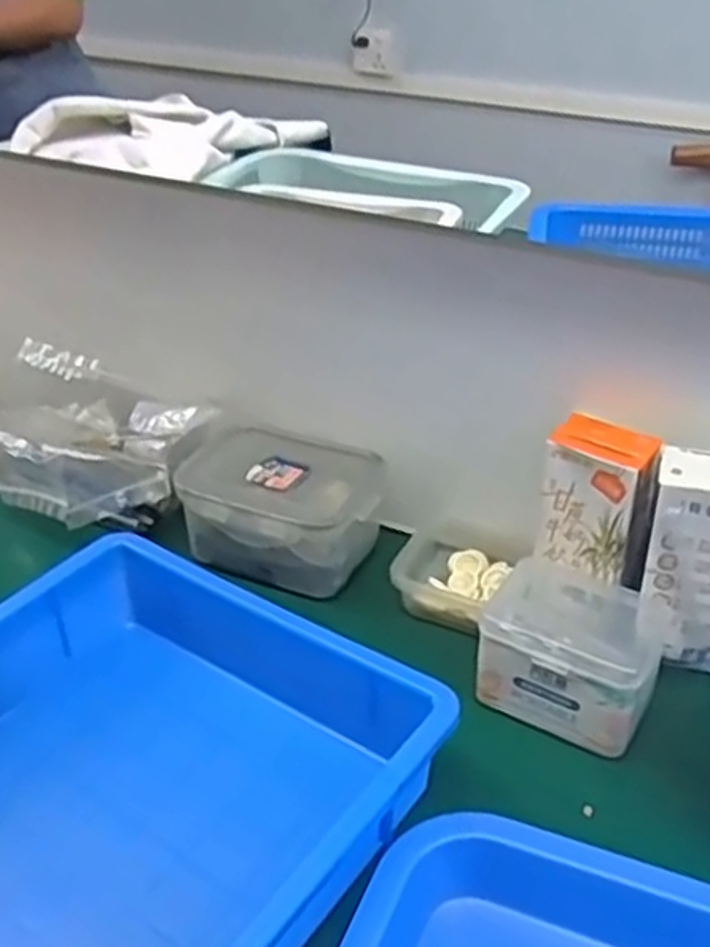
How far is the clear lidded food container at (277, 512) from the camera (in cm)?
64.1
